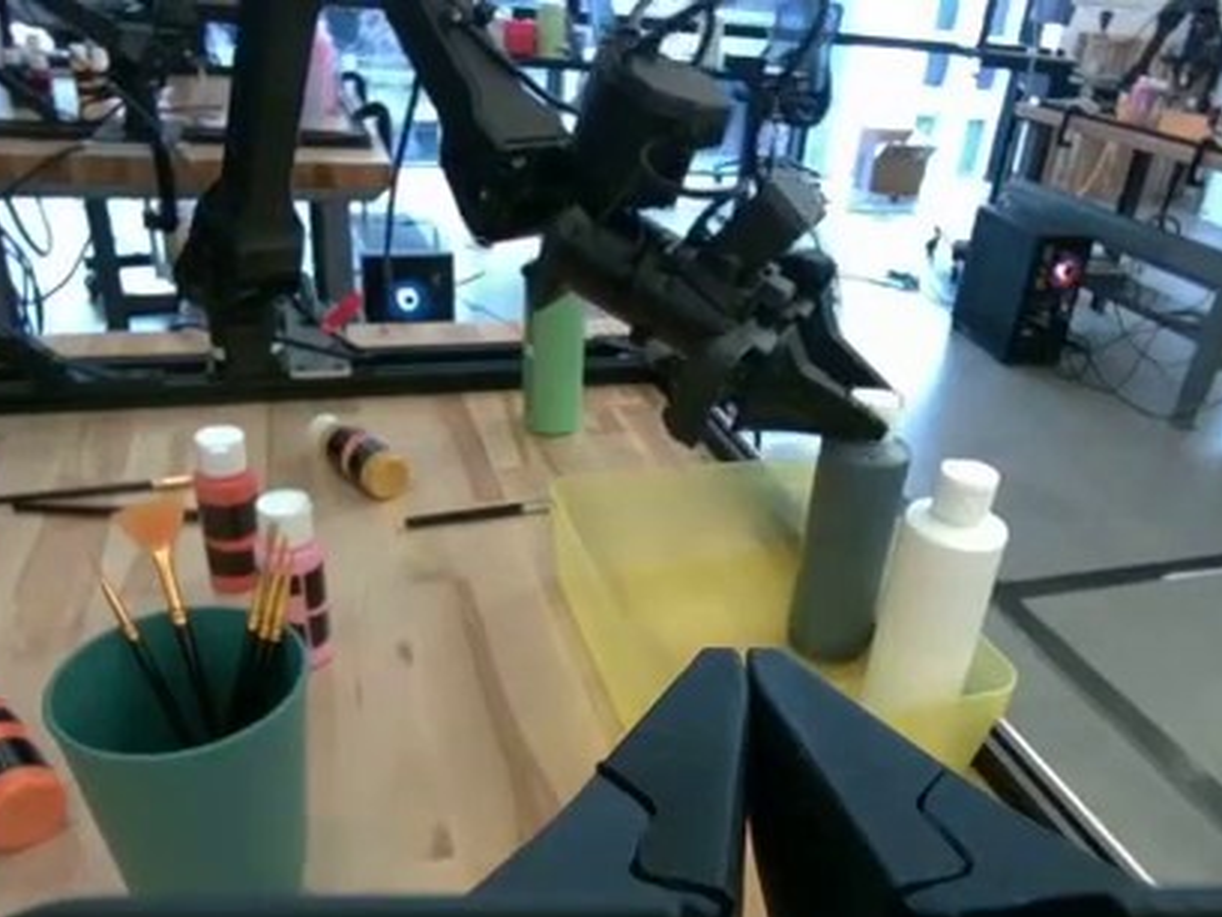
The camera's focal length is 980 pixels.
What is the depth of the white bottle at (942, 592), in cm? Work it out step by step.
True span ≈ 4.8 cm
Edges: (888, 577), (986, 604)
Span in the image = sqrt((986 - 888)^2 + (604 - 577)^2) = 102 px
Distance from the camera = focal length * true span / span in the image = 980 * 4.8 / 102 = 46.1 cm
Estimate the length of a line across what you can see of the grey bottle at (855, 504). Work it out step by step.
True span ≈ 16.4 cm
Edges: (826, 662), (877, 391)
Span in the image = sqrt((877 - 826)^2 + (662 - 391)^2) = 276 px
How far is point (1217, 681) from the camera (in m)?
2.009
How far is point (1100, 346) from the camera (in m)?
3.570
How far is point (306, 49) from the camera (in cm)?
66.7
